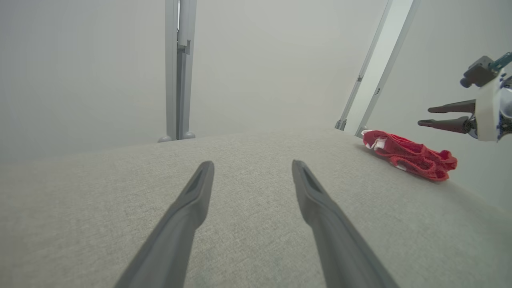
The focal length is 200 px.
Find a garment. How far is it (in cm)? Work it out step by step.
Location: (408, 156)
Edge pixels: (403, 170), (412, 141)
Span in pixels = √((412 − 403)² + (170 − 141)²) = 30 px
Actual span ≈ 5.3 cm
Distance from the camera = focal length × actual span / span in pixels = 200 × 5.3 / 30 = 35.3 cm
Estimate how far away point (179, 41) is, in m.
0.483
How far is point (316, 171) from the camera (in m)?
0.275
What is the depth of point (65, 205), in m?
0.152
